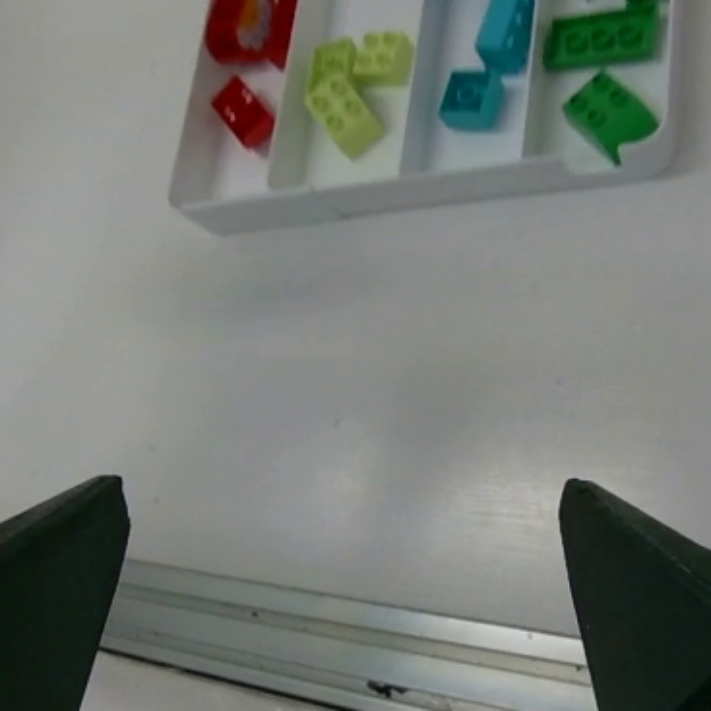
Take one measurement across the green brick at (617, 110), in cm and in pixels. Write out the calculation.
True size: about 3.3 cm
Opposite edges: (589, 139), (633, 95)
Size in pixels = sqrt((633 - 589)^2 + (139 - 95)^2) = 62 px
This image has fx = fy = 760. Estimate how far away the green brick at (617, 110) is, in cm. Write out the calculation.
Distance = focal length * true size / size in pixels = 760 * 3.3 / 62 = 40.5 cm
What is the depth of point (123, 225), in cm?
65.3
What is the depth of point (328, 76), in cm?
54.3
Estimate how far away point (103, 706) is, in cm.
52.8
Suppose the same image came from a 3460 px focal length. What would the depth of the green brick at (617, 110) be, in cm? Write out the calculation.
Distance = focal length * true size / size in pixels = 3460 * 3.3 / 62 = 184.2 cm
